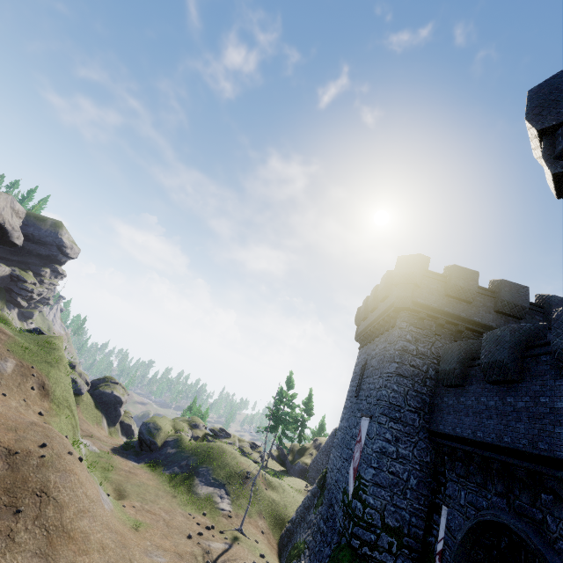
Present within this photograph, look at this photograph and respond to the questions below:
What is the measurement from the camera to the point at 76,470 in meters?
12.5

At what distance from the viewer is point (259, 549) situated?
53.4 feet

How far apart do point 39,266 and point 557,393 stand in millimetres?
93214

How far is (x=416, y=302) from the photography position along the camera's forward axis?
49.9ft

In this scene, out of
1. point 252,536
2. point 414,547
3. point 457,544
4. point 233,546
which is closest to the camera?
point 457,544

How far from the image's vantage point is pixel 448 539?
10336 mm

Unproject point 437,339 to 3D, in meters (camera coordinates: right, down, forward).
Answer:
(8.27, 3.10, 14.91)

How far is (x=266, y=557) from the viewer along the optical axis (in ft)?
51.2

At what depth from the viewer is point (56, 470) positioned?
11617 millimetres

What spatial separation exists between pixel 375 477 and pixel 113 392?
4054 centimetres

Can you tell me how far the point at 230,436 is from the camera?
36.7m

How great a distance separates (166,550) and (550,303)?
888 inches

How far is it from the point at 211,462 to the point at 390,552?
16.4 m

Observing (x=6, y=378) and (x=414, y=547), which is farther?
(x=6, y=378)

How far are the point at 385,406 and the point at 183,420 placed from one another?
1279 inches

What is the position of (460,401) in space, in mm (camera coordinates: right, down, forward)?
(7348, 4929, 11555)

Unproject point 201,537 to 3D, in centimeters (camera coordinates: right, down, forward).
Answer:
(-435, 1386, 1521)

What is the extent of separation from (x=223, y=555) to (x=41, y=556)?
8.69 m

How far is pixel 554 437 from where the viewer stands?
23.6 ft

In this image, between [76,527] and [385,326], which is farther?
[385,326]

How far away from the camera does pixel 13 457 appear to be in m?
11.0

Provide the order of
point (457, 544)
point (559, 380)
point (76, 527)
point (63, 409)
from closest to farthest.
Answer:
point (559, 380) → point (457, 544) → point (76, 527) → point (63, 409)
